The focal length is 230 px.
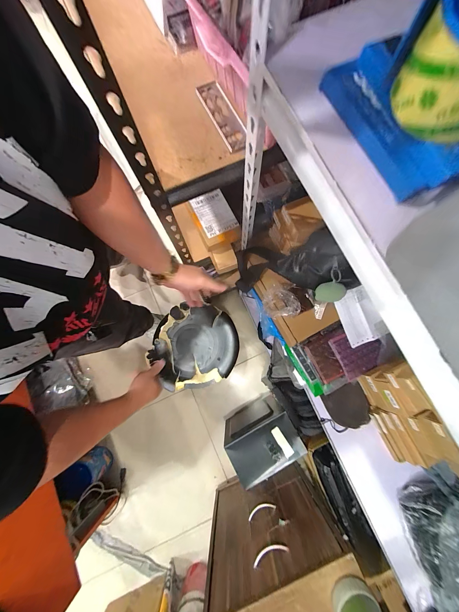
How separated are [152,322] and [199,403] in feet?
1.615

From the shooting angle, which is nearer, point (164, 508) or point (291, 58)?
point (291, 58)

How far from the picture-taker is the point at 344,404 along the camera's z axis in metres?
0.647

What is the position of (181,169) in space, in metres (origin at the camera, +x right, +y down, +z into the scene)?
(-0.085, -0.242, 0.416)

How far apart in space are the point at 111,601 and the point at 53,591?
0.916 metres

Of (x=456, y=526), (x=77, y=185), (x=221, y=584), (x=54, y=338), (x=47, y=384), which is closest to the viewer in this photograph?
(x=77, y=185)

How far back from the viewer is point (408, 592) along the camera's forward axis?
57.7cm

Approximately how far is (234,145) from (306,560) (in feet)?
3.182

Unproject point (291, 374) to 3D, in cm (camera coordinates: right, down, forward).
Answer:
(18.3, 20.3, 69.1)

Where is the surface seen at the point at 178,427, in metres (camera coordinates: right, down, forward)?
(-0.260, 0.623, 1.197)

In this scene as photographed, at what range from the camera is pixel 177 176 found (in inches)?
16.40

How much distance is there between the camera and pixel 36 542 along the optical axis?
516 mm

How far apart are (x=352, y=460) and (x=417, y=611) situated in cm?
33.6

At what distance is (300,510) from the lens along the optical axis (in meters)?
0.778

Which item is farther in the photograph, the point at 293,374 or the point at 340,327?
the point at 293,374

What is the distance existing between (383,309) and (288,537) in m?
0.833

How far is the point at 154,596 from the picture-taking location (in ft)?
3.126

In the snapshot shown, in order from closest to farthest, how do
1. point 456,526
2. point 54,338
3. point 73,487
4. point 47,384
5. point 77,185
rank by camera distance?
point 77,185
point 54,338
point 456,526
point 73,487
point 47,384

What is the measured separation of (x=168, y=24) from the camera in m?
0.469

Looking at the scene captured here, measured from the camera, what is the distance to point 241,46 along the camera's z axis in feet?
1.133

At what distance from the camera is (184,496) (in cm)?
113.7

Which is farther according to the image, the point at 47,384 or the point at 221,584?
the point at 47,384

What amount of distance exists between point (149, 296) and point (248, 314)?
1.886ft
